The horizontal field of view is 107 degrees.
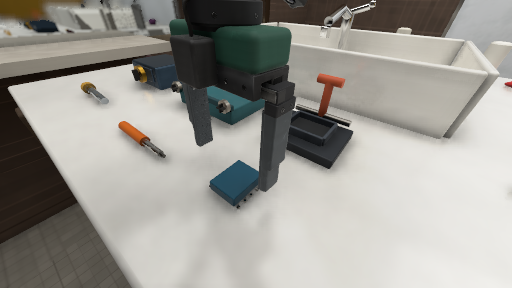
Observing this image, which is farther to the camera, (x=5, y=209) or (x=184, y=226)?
(x=5, y=209)

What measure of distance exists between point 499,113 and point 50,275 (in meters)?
1.728

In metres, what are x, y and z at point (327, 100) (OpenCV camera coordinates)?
(0.130, -0.079, 0.348)

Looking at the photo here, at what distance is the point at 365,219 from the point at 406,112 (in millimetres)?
274

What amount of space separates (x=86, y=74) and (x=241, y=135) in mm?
610

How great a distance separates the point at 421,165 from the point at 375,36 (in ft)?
2.034

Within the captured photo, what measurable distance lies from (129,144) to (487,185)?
0.556m

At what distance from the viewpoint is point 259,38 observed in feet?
0.408

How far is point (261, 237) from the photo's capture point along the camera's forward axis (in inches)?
8.07

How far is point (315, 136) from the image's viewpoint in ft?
0.994

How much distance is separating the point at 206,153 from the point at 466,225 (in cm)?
34.9

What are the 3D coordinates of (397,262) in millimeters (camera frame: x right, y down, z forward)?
(140, 117, 189)

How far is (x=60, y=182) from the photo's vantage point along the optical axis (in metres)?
1.077

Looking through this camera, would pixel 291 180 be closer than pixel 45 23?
Yes

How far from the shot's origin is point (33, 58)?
0.634 m

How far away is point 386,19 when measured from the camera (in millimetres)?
1963

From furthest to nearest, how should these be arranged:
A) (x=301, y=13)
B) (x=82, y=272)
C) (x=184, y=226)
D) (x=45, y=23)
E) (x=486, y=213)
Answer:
(x=301, y=13) > (x=82, y=272) > (x=45, y=23) > (x=486, y=213) > (x=184, y=226)

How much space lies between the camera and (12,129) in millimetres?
860

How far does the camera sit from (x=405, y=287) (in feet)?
0.564

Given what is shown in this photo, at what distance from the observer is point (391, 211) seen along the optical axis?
235 millimetres

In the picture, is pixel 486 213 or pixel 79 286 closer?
pixel 486 213

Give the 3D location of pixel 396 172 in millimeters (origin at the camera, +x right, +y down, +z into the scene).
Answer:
(214, 43, 290)

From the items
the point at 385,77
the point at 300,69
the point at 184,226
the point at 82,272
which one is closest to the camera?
the point at 184,226
